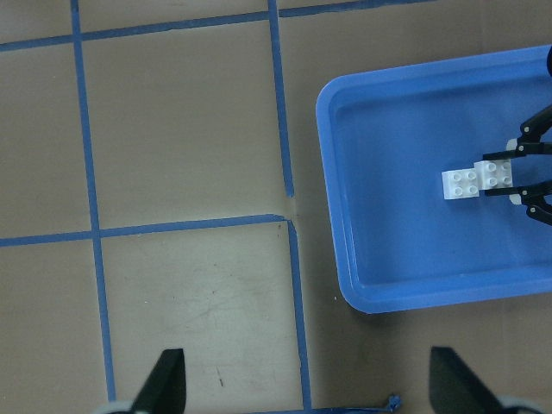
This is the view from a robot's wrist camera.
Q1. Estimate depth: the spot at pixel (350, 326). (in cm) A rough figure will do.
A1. The distance from the camera to the spot at pixel (350, 326) is 48 centimetres.

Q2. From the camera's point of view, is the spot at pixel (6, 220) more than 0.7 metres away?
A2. No

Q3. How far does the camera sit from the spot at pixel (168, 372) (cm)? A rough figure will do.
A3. The range from the camera to the spot at pixel (168, 372) is 13 centimetres.

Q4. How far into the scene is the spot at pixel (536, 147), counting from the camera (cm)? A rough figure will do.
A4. Seen from the camera, the spot at pixel (536, 147) lies at a depth of 39 centimetres.

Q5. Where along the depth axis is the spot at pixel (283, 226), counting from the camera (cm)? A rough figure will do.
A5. The distance from the camera to the spot at pixel (283, 226) is 48 centimetres.

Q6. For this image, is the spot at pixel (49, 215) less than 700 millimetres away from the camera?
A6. Yes

